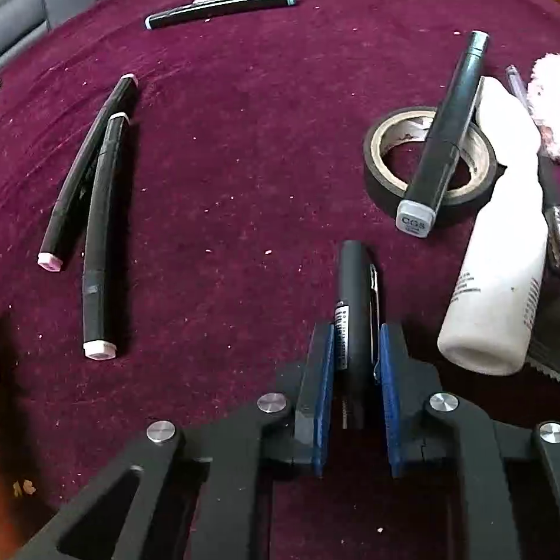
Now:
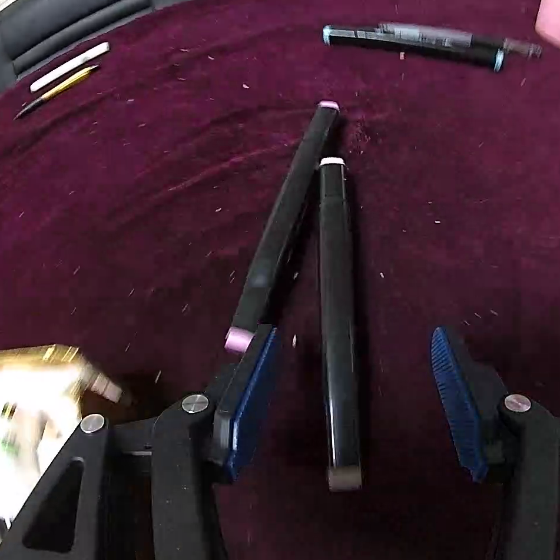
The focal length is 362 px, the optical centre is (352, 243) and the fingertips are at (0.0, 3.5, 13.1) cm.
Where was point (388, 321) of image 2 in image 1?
[143, 223]
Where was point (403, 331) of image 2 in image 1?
[153, 230]
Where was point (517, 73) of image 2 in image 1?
[313, 2]
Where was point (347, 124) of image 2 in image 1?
[145, 87]
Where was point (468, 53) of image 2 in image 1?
out of view
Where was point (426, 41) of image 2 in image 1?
out of view
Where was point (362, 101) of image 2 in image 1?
[161, 66]
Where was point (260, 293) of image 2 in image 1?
[57, 223]
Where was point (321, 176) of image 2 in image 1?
[106, 129]
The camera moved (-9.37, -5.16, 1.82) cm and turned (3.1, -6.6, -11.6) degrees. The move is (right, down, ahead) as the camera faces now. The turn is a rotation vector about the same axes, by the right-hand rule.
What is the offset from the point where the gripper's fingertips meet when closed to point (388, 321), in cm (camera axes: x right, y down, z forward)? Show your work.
Same point in image 1: (143, 223)
Lens distortion: too large to triangulate
Depth by eye ~ 14.6 cm
Right of the camera = (x - centre x) * depth / focal length = (388 - 352) * 14.6 / 362 = 1.5 cm
Down from the camera = (y - centre y) * depth / focal length = (321 - 243) * 14.6 / 362 = 3.1 cm
Offset = (right, down, depth) - fingertips = (1.5, 3.1, 14.6) - (0.0, 3.5, 13.1) = (1.5, -0.4, 1.5) cm
Between the fingers? no
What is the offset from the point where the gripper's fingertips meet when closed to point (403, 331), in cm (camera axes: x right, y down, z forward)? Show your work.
Same point in image 1: (153, 230)
Lens distortion: too large to triangulate
Depth by eye ~ 14.4 cm
Right of the camera = (x - centre x) * depth / focal length = (403 - 352) * 14.4 / 362 = 2.0 cm
Down from the camera = (y - centre y) * depth / focal length = (331 - 243) * 14.4 / 362 = 3.5 cm
Offset = (right, down, depth) - fingertips = (2.0, 3.5, 14.4) - (0.0, 3.5, 13.1) = (2.0, 0.0, 1.3) cm
Between the fingers? maybe
